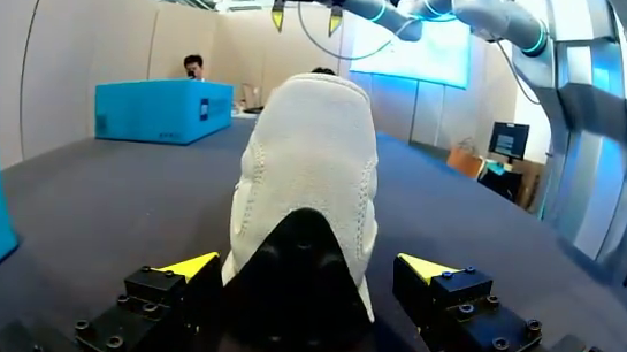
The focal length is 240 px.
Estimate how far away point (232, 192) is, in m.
0.279
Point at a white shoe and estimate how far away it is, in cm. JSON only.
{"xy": [310, 157], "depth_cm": 8.2}
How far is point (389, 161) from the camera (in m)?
0.538
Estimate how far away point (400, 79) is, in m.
2.121
